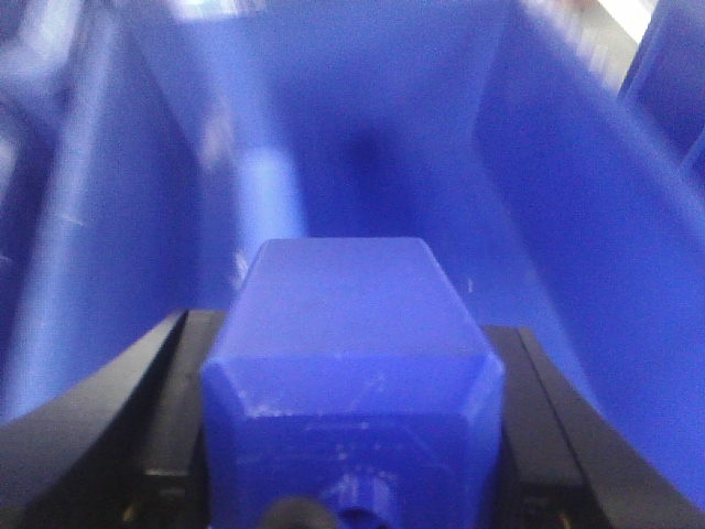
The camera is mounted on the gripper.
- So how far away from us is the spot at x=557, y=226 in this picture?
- about 0.418m
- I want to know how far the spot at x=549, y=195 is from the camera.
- about 0.427m
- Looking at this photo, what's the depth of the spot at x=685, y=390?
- about 0.307m
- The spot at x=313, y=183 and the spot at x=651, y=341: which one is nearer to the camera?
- the spot at x=651, y=341
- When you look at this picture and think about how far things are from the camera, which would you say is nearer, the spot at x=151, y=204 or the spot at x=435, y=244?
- the spot at x=151, y=204
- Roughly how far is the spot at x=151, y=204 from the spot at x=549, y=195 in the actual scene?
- about 0.303m
